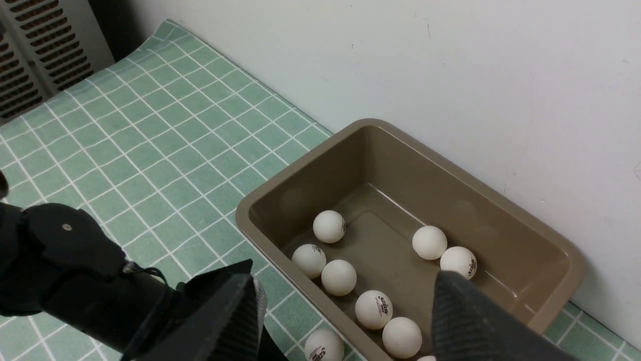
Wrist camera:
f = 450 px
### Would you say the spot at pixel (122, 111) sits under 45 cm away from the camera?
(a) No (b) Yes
(a)

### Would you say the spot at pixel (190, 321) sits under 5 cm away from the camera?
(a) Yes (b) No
(b)

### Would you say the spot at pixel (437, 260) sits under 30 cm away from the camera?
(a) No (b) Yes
(a)

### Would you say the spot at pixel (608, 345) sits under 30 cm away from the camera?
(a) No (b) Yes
(a)

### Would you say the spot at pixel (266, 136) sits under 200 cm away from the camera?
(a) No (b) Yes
(b)

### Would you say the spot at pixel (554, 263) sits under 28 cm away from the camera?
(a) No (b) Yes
(a)

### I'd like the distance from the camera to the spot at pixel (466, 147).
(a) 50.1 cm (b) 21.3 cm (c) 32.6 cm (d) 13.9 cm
(a)

